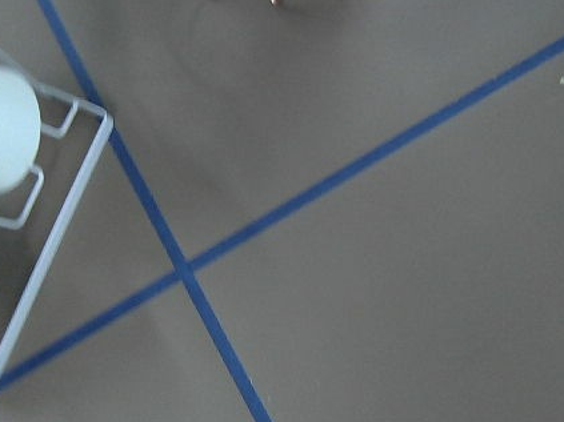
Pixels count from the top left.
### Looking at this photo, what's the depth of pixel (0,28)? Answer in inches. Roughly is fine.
approx. 20 inches

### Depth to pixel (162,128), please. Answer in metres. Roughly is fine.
approx. 0.47 metres

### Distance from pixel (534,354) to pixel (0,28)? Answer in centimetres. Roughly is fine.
approx. 47 centimetres

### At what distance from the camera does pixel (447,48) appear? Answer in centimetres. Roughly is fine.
approx. 46 centimetres

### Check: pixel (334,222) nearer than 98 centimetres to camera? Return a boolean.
true

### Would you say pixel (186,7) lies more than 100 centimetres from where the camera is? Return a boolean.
false

